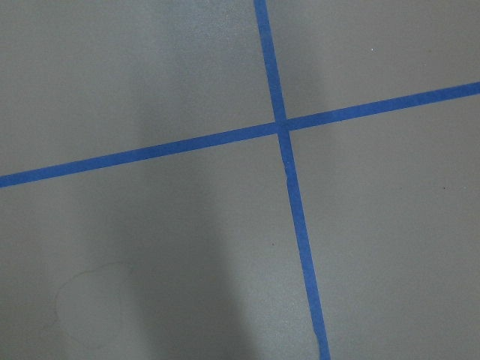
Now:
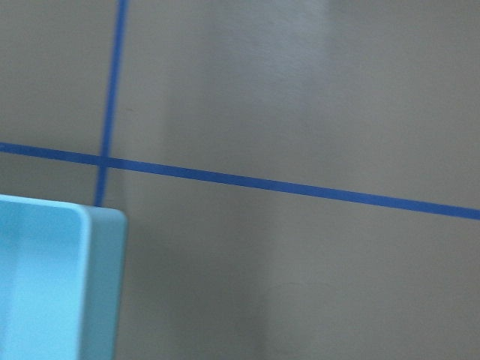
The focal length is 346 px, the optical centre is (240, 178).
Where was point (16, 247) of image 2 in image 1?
out of view
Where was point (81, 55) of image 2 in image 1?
out of view
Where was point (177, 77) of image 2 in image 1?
out of view
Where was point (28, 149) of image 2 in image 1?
out of view
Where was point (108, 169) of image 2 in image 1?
out of view
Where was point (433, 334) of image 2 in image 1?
[322, 290]
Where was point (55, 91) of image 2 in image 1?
out of view
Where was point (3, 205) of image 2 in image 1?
out of view
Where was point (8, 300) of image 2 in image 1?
out of view
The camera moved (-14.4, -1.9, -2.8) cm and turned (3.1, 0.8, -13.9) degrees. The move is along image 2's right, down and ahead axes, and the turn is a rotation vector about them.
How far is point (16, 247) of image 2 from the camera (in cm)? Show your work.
In image 1: out of view, so can't triangulate
Estimated depth: about 33.9 cm
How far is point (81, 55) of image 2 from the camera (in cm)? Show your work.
In image 1: out of view, so can't triangulate
Estimated depth: about 34.3 cm
